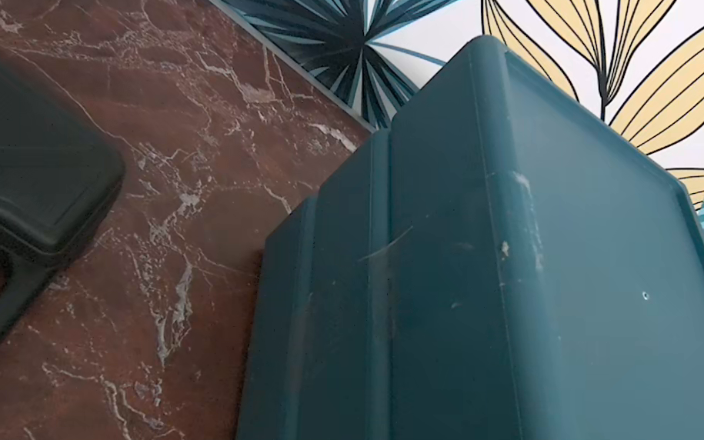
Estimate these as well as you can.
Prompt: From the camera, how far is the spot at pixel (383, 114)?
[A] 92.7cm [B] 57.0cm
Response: B

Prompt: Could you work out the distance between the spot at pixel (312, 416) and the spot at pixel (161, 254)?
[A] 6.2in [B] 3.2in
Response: A

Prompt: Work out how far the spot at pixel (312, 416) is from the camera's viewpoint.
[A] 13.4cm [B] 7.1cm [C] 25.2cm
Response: C

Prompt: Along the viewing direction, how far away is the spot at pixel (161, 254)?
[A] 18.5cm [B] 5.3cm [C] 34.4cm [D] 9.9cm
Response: C

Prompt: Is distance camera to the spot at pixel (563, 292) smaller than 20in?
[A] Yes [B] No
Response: A

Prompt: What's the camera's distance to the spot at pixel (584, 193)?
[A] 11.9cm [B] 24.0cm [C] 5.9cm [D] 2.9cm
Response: B

